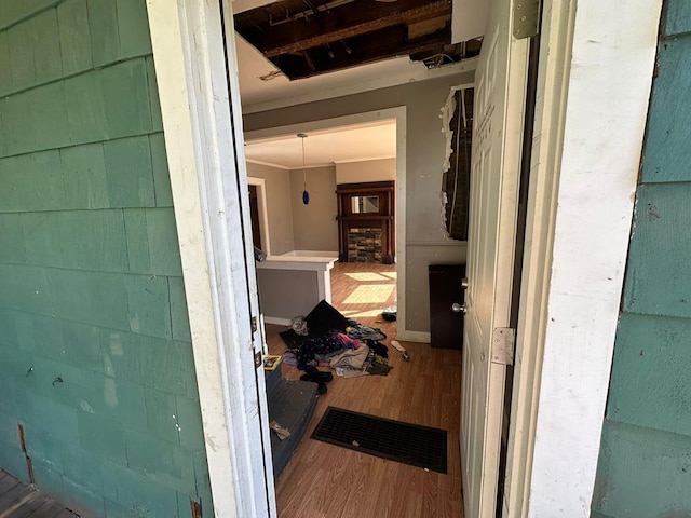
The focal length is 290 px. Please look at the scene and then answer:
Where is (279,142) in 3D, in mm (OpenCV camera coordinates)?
(-1123, -1963, 4977)

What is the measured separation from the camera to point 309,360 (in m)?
2.69

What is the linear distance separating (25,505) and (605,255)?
8.20ft

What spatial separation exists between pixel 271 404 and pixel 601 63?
214 centimetres

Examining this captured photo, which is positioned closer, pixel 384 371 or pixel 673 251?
pixel 673 251

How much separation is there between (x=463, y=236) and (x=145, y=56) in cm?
266

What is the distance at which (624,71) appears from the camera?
47cm

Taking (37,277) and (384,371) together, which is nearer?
(37,277)

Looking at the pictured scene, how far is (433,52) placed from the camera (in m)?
2.36

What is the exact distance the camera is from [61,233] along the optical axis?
105 cm

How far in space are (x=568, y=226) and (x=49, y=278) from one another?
1.66 m

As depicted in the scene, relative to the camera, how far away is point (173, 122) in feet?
2.47

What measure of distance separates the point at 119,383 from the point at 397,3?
2363 millimetres

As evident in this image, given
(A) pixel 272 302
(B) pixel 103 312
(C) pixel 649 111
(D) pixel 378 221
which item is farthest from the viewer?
(D) pixel 378 221

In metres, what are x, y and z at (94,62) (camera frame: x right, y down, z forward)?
(-0.72, -0.57, 0.85)

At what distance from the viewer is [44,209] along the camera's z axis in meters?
1.07

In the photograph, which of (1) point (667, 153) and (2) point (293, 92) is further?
(2) point (293, 92)

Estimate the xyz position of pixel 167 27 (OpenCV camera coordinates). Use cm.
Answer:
(-43, -56, 71)

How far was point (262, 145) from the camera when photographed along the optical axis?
5.02 m

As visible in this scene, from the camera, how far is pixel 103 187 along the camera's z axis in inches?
36.2

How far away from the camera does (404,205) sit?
2959 millimetres

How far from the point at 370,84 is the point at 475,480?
3.07 meters

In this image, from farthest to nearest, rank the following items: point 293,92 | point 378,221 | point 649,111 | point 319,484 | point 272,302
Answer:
point 378,221, point 272,302, point 293,92, point 319,484, point 649,111
